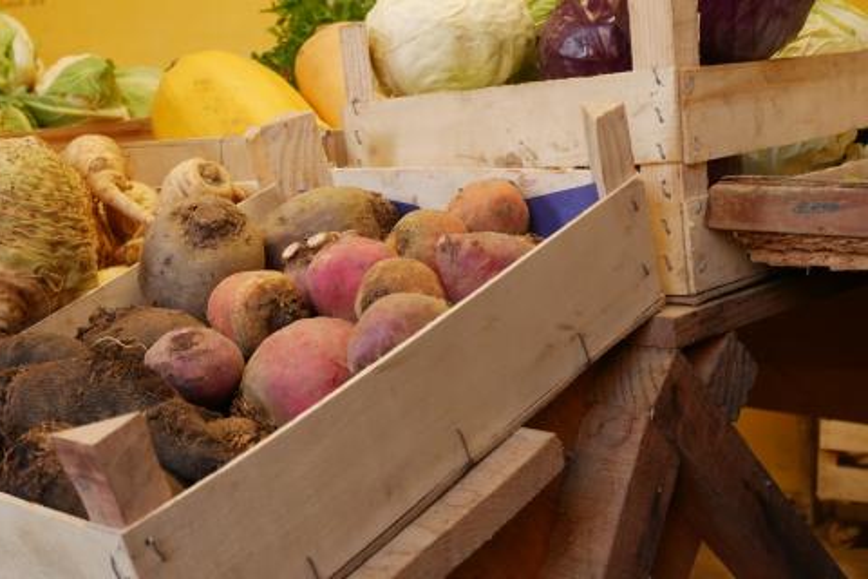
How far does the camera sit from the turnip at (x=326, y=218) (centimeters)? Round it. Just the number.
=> 141
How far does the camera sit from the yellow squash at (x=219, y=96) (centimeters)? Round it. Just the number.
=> 209
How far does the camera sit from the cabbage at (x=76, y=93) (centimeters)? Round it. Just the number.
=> 234
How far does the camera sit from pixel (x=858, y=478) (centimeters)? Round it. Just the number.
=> 226
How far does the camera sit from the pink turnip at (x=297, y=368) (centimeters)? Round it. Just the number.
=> 122
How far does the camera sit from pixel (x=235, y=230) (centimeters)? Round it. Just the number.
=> 139
